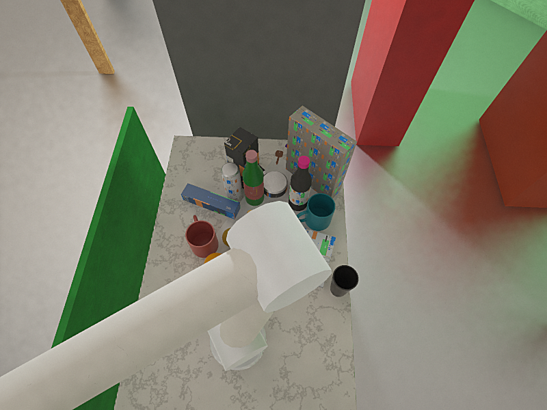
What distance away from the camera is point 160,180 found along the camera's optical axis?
1.43 meters

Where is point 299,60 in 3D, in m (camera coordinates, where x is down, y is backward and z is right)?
(-0.483, -1.183, 0.088)

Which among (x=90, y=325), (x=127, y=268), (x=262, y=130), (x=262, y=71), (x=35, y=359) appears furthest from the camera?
(x=262, y=130)

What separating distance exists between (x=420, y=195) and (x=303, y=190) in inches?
53.56

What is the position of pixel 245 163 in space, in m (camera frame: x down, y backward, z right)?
(-0.119, -1.017, -0.081)

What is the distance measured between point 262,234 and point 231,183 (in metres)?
0.59

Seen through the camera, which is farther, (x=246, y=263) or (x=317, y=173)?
(x=317, y=173)

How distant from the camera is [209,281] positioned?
46.5 cm

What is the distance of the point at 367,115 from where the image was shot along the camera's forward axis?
6.701 feet

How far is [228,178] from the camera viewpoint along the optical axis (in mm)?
1020

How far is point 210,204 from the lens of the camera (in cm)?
107.6

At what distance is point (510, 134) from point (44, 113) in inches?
115.76

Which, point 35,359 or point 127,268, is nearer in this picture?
point 35,359

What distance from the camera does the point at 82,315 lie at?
35.07 inches

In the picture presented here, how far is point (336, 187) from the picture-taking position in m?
1.07

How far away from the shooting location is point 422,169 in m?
2.20

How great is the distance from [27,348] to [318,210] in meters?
1.59
